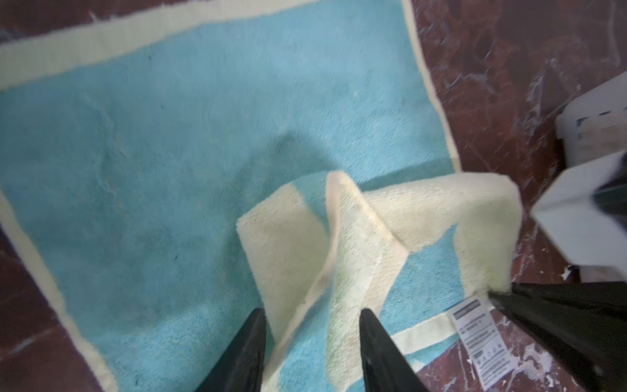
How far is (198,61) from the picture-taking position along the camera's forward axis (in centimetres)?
12.3

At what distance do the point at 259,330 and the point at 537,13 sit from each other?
0.318 meters

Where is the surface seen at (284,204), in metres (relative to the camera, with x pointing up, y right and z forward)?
(-0.004, -0.016, 0.122)

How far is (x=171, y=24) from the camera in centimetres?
12.0

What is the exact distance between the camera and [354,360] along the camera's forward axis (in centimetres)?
13.1

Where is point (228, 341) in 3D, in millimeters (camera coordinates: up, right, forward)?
(-78, -49, 128)

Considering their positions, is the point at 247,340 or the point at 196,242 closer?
the point at 247,340

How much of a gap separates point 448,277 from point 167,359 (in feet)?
0.586

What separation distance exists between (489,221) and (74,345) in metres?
0.252

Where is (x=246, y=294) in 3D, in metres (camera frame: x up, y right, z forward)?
(-0.053, -0.039, 0.130)

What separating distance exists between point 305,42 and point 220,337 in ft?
0.564

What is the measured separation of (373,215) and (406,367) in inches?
3.19

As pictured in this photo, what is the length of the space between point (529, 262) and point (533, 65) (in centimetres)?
16.1

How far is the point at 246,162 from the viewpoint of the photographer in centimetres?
13.0

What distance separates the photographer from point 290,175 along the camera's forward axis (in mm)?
137

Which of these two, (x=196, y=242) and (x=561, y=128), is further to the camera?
(x=561, y=128)

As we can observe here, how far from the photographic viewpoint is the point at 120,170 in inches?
4.48

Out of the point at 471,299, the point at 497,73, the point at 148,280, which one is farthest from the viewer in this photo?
the point at 497,73

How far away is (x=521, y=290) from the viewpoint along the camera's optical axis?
0.150 meters

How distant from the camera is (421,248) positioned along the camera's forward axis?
0.493 ft

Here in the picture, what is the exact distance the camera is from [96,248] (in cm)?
11.1

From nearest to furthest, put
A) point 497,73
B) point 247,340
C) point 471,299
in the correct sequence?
1. point 247,340
2. point 471,299
3. point 497,73
